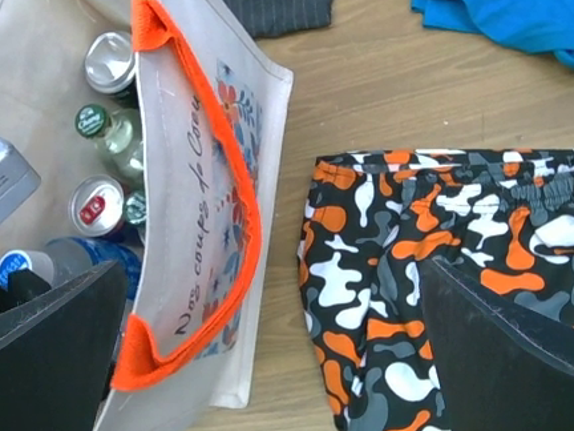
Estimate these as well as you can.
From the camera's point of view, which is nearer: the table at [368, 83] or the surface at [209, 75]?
surface at [209, 75]
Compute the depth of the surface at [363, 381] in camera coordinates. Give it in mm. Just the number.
456
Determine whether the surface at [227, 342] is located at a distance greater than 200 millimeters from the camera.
yes
